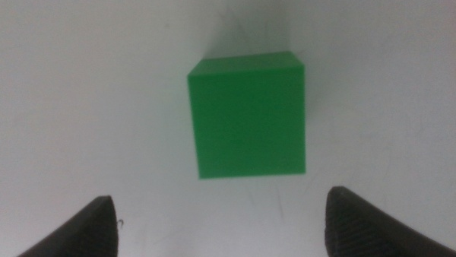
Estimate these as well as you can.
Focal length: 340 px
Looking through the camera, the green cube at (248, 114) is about 143 mm away.
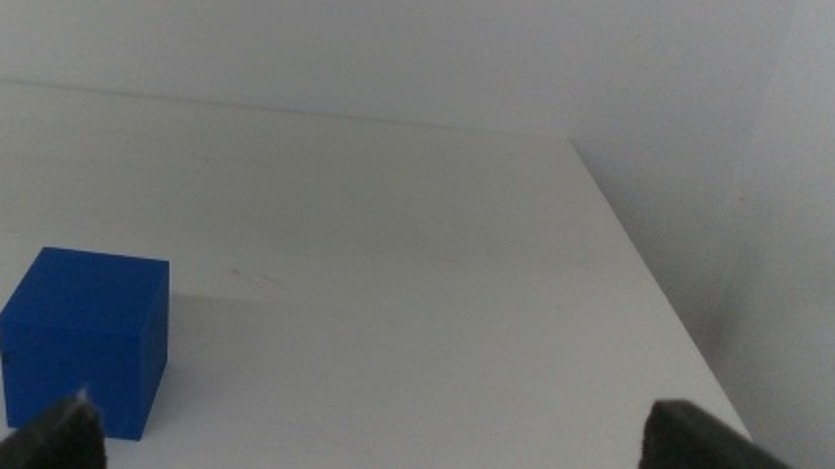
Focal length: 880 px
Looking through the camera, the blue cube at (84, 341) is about 316 mm away.
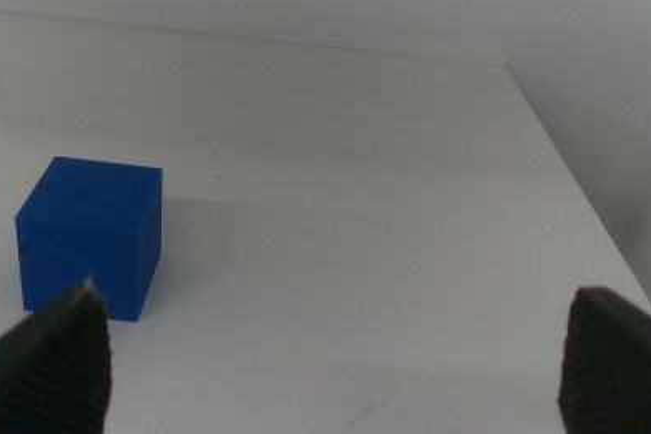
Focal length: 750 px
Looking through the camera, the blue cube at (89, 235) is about 314 mm away.
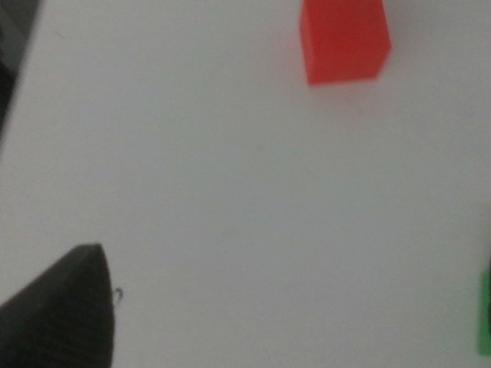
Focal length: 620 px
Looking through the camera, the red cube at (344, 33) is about 385 mm away.
